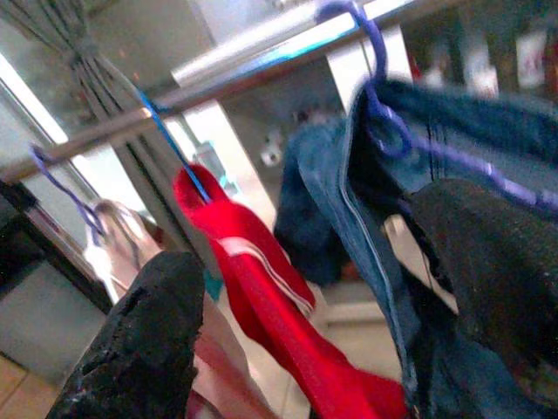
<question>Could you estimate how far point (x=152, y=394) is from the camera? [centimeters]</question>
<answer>6.6 cm</answer>
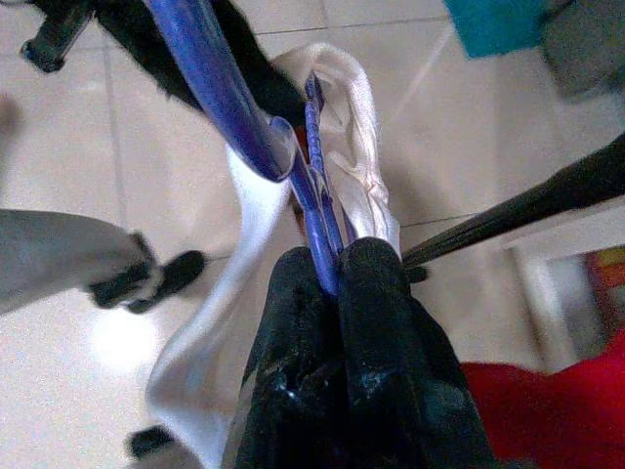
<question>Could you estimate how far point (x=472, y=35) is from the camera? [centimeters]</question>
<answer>96.4 cm</answer>
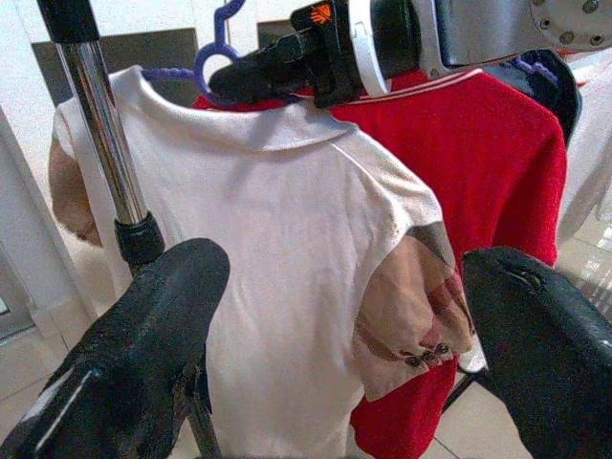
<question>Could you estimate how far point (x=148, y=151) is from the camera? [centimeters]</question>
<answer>28.6 cm</answer>
